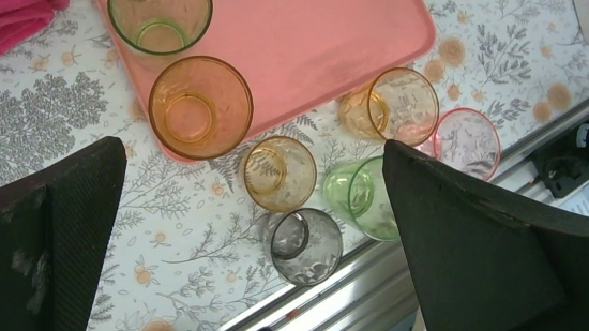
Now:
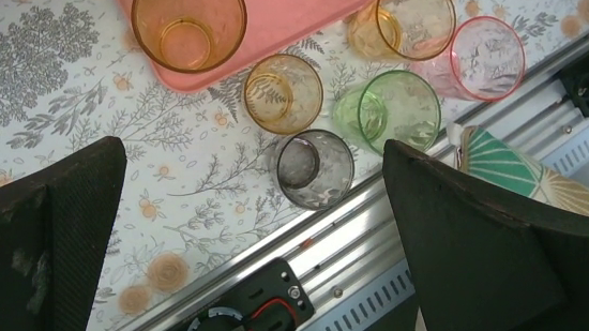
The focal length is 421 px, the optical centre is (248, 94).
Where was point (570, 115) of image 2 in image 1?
[542, 195]
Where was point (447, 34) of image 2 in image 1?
[430, 123]
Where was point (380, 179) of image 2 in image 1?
[365, 252]
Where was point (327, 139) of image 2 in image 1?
[318, 216]
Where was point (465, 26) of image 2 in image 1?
[446, 117]
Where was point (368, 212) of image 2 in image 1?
[354, 284]
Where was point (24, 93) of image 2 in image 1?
[31, 157]
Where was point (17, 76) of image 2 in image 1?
[26, 140]
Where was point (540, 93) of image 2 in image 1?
[515, 173]
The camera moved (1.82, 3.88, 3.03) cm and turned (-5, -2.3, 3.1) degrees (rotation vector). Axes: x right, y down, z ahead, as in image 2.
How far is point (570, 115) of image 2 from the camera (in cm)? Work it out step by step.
Same point in image 1: (542, 195)
Lens distortion: small
Corrected for the turn = (542, 195) rotated by (5, 2.3, -3.1) degrees = (567, 143)
Shift in y = 143 - 115 = 28 px
Pixels from centre = 143 - 94 = 49 px
Depth = (focal length · move down - pixels from centre · move ahead) / shift = (421 · 3.88 - 49 · 3.03) / 28 = (1633.48 - 148.47) / 28 = 1485.01 / 28 = 53.0 cm
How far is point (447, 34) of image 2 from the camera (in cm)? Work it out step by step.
Same point in image 1: (430, 123)
Lens distortion: small
Corrected for the turn = (430, 123) rotated by (5, 2.3, -3.1) degrees = (451, 76)
Shift in y = 76 - 34 = 42 px
Pixels from centre = 76 - 94 = -18 px
Depth = (focal length · move down - pixels from centre · move ahead) / shift = (421 · 3.88 - (-18) · 3.03) / 42 = (1633.48 - (-54.54)) / 42 = 1688.02 / 42 = 40.2 cm
